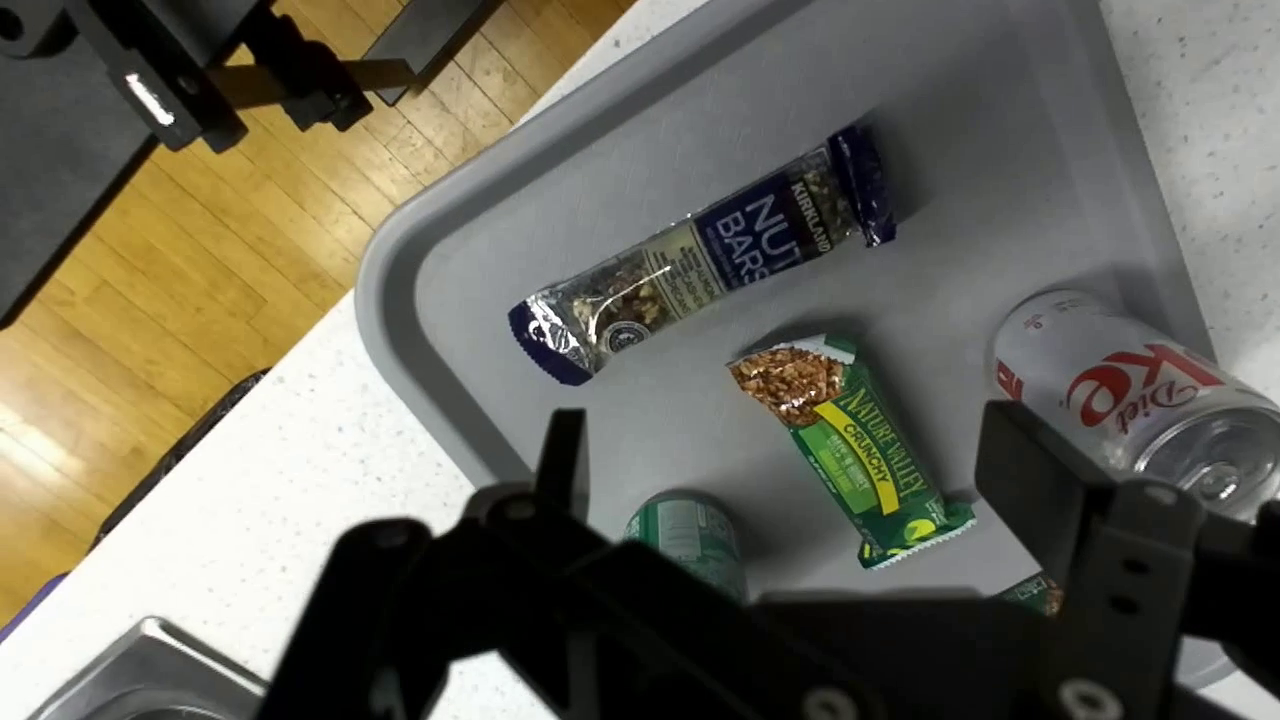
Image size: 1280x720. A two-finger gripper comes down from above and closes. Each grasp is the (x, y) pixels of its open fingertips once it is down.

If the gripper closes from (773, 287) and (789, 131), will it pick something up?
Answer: Yes

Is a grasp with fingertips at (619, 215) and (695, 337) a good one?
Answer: Yes

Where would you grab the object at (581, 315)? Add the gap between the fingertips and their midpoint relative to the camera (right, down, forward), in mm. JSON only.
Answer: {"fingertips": [[659, 202], [721, 315]], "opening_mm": 55, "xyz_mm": [18, -38, 302]}

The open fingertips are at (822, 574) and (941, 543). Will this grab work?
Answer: No

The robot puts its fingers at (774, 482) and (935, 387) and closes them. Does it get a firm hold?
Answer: Yes

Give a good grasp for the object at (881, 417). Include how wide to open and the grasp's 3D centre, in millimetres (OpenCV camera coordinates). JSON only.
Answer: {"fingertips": [[790, 468], [915, 401]], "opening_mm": 63, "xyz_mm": [93, 38, 333]}

